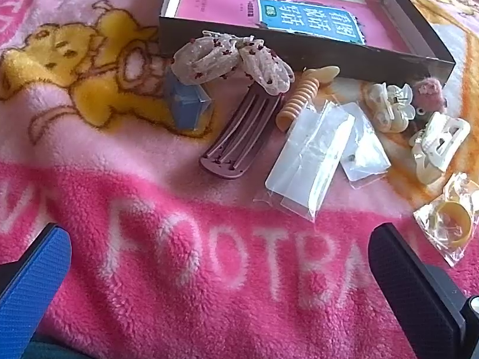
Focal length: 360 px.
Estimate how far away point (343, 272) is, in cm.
20.9
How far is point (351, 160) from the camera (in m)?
0.260
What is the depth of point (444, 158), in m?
0.248
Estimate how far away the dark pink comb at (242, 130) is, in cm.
27.2
